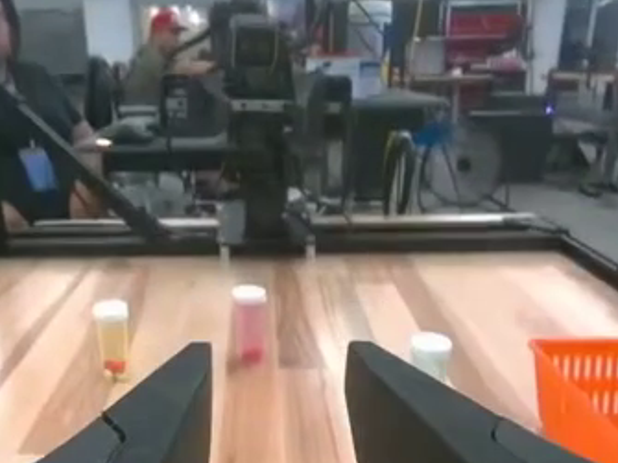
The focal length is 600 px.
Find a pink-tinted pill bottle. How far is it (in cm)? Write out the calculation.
Position in the image: (248, 294)
Edge pixels: (249, 284), (249, 362)
Size in the image = 362 - 284 = 78 px
Real size: about 6.7 cm
Depth = focal length * real size / size in the image = 600 * 6.7 / 78 = 51.5 cm
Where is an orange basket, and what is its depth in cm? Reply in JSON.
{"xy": [617, 384], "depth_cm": 39.8}
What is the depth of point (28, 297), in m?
0.653
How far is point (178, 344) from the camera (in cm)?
53.6
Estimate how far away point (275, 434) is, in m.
0.407
